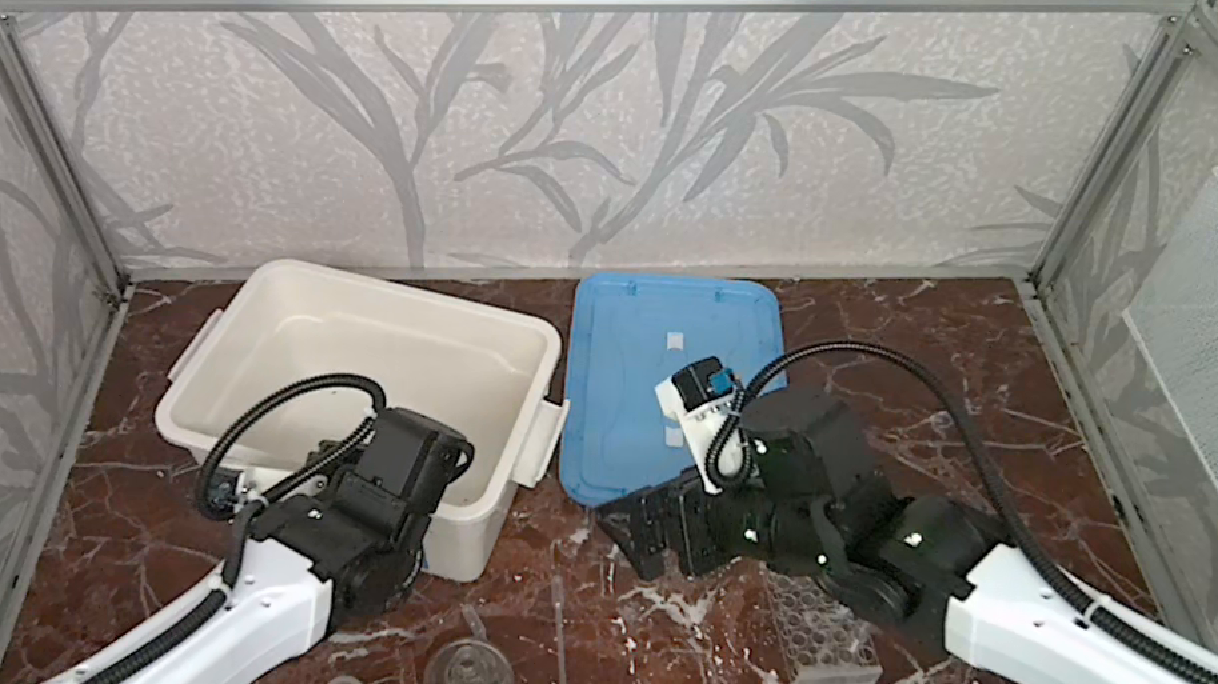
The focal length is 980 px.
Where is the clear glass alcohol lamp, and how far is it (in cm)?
(468, 682), 84.7 cm
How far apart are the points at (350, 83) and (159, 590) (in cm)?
56.5
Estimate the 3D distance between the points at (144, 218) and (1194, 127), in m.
1.18
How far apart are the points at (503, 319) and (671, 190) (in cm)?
34.0
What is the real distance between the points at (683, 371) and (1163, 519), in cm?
70.0
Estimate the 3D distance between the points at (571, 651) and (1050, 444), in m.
0.58
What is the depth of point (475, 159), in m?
1.16
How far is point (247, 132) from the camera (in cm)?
111.7
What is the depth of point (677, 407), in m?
0.72
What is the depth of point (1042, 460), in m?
1.07
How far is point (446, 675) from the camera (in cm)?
85.2
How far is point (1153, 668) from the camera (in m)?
0.47
